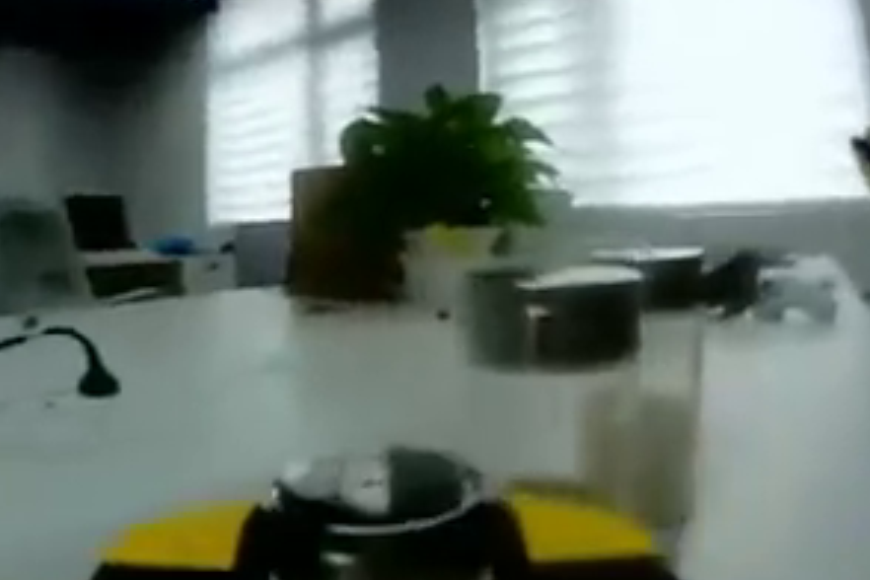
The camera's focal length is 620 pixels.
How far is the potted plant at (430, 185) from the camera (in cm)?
109.2
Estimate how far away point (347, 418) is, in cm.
43.9
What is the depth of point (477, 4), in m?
2.887
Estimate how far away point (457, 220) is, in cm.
104.4
